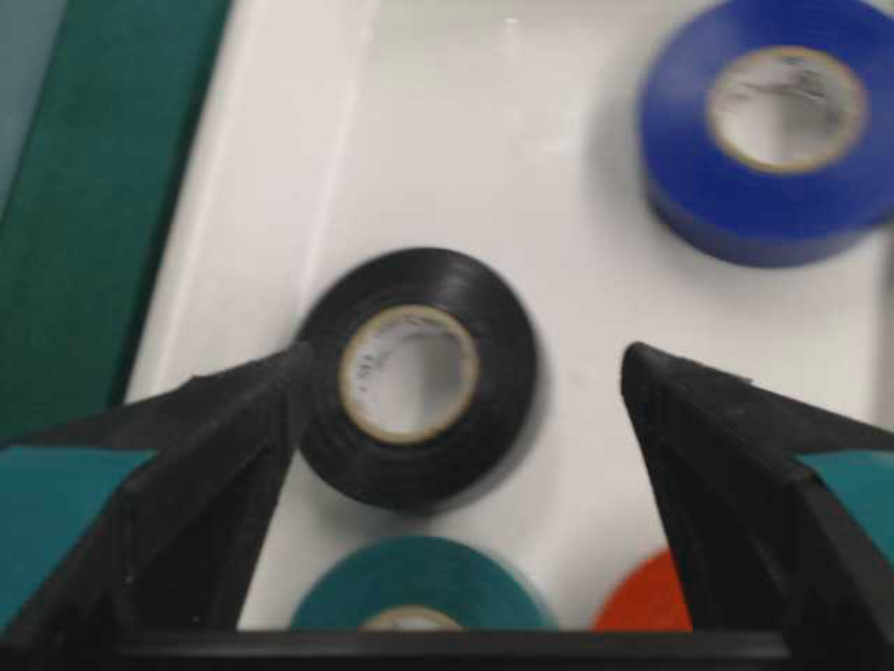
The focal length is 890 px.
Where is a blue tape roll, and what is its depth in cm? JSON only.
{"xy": [743, 213], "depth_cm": 22.1}
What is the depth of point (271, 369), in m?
0.143
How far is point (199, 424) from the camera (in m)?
0.115
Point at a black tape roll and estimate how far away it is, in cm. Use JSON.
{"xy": [383, 469], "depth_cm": 22.7}
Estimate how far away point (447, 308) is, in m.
0.233
